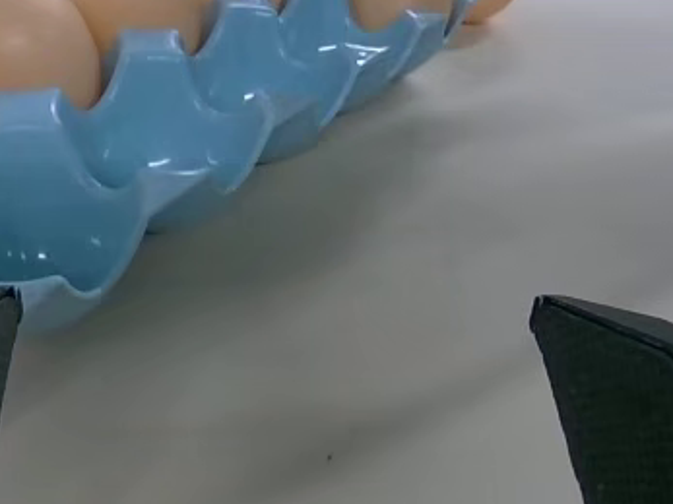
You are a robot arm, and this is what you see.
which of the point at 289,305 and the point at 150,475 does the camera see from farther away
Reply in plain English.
The point at 289,305, it's more distant.
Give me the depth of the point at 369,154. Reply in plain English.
Maybe 250 mm.
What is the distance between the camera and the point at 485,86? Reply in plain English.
Its depth is about 304 mm.
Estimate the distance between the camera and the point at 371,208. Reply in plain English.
The point at 371,208 sits about 225 mm away.
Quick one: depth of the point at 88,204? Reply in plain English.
170 mm, roughly.
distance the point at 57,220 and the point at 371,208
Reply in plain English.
The distance is about 92 mm.
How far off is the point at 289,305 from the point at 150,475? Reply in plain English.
It comes to 59 mm.
